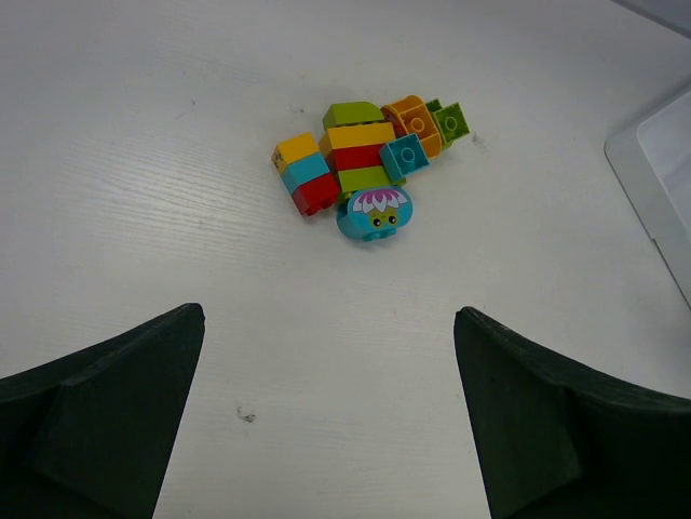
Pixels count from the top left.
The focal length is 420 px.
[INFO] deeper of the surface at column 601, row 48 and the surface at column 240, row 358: surface at column 601, row 48
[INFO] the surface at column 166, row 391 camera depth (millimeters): 120
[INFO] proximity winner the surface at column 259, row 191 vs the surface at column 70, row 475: surface at column 70, row 475
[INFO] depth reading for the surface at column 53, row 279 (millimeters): 306
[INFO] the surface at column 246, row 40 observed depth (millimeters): 379
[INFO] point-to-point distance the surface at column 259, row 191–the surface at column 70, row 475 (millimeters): 305
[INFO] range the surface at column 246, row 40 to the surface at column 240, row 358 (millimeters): 281
